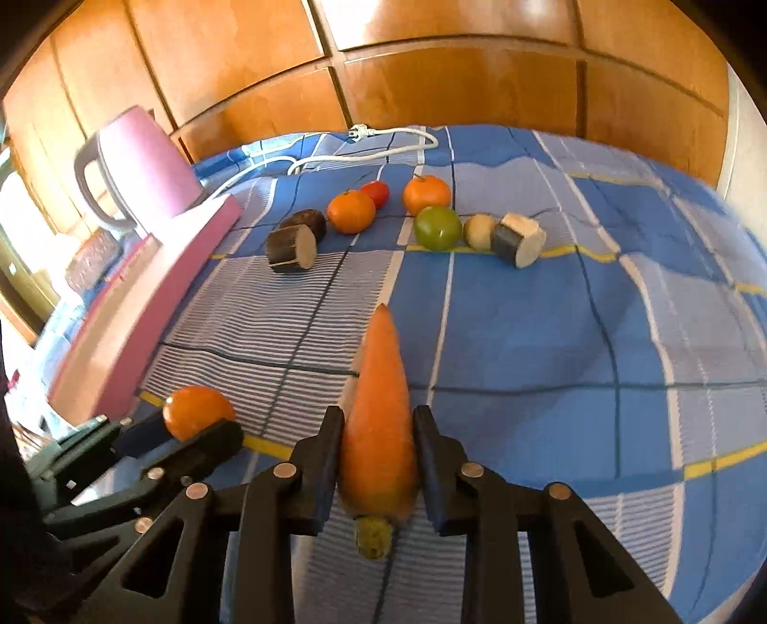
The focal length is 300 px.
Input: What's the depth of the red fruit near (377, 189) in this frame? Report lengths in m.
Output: Maybe 0.240 m.
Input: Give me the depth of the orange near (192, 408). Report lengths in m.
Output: It's about 0.115 m away.
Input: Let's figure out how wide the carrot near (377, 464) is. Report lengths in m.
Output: Best guess: 0.025 m.
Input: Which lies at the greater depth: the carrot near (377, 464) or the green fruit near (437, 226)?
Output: The green fruit is the more distant one.
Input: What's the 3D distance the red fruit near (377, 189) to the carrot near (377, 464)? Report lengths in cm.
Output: It comes to 22.8 cm.
